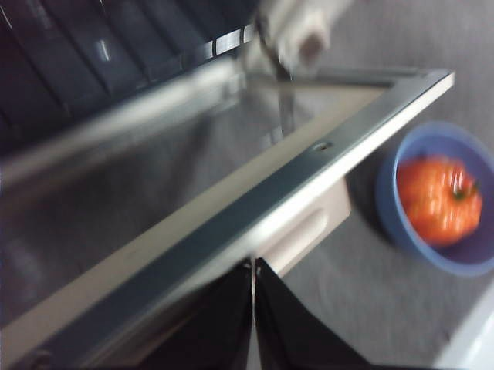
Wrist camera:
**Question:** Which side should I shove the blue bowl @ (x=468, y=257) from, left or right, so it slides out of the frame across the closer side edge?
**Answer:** left

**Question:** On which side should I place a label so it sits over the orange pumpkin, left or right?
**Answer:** right

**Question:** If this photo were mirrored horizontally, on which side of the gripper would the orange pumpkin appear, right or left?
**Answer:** left

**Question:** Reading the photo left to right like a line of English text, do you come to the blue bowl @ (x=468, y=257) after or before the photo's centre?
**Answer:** after

